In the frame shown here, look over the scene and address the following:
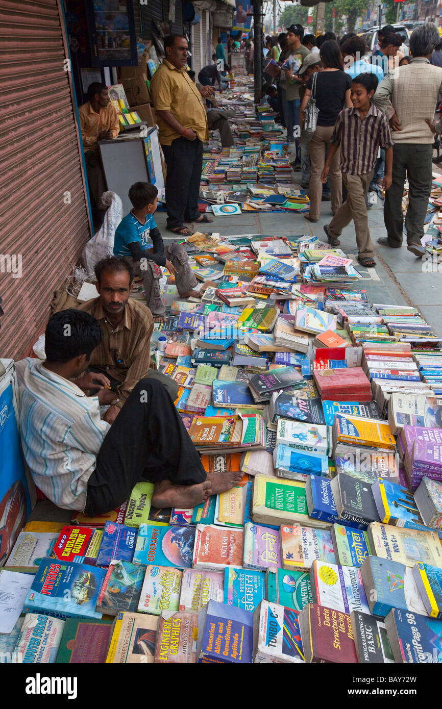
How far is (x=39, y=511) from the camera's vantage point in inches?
82.7

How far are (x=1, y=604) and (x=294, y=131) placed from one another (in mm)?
7669

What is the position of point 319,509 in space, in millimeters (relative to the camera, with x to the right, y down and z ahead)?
(403, 634, 1971)

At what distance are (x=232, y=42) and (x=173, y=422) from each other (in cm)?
3042

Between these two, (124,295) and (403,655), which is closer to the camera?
(403,655)

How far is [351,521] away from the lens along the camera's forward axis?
1.96m

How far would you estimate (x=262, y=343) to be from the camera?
321cm

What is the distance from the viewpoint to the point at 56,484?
6.04ft

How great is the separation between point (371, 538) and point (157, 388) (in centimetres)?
101

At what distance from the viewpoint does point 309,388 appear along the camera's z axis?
2.83m

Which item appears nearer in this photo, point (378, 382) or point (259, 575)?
point (259, 575)

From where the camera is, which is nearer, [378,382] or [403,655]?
[403,655]

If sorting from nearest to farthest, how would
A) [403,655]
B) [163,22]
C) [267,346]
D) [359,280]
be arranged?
[403,655] → [267,346] → [359,280] → [163,22]

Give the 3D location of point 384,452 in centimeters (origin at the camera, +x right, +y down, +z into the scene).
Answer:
(77, 46, 227)

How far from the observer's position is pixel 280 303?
3.91 metres

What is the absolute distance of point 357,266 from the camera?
448cm

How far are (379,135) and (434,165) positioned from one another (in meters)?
4.17

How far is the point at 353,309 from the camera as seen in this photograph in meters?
3.47

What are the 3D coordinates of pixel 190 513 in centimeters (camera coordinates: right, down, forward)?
(-13, 69, 208)

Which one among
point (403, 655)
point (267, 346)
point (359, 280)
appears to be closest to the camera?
point (403, 655)

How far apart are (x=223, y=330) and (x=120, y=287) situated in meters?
1.18

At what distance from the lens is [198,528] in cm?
198

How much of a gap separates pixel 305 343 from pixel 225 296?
95cm
